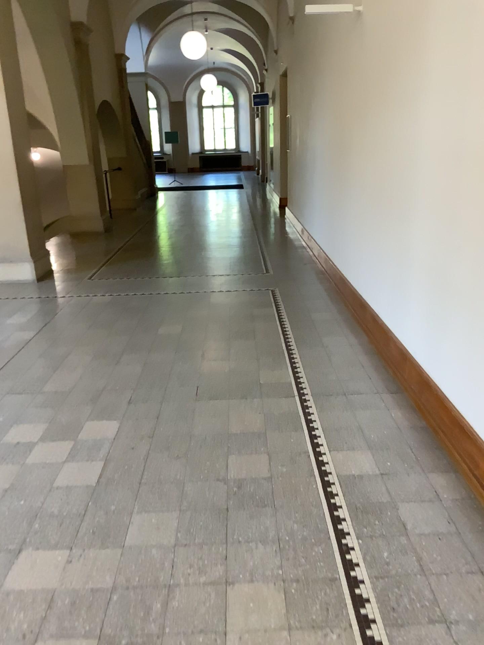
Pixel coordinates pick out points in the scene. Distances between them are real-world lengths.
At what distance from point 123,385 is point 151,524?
1384 mm

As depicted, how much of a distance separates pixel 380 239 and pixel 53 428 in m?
2.47

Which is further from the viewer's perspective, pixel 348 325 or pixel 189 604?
pixel 348 325

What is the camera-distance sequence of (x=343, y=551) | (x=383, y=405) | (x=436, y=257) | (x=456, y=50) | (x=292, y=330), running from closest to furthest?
(x=343, y=551), (x=456, y=50), (x=436, y=257), (x=383, y=405), (x=292, y=330)

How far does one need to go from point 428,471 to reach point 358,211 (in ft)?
8.32

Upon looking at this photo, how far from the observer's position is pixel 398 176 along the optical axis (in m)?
3.34

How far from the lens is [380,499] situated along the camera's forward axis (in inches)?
90.0

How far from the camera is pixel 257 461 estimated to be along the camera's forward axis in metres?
2.59

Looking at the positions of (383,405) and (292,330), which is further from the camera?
(292,330)

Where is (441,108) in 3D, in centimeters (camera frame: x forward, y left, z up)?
(262, -97, 101)

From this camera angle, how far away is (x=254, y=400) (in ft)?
10.5

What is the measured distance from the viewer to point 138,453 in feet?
8.82

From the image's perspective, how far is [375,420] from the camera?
9.57 ft

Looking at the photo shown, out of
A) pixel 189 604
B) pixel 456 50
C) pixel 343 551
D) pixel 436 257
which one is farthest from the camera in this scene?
pixel 436 257

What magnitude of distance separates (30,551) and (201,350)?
2104mm

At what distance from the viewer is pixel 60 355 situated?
156 inches

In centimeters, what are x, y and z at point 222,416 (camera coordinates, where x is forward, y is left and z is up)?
(303, 11, -57)

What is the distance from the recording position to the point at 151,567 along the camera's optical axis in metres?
1.97

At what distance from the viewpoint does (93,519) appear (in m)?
2.23

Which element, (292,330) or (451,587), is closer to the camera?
(451,587)

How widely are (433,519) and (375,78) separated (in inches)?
116

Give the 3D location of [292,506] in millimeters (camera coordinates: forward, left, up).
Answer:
(2266, -217, -805)

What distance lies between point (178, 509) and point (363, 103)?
328cm
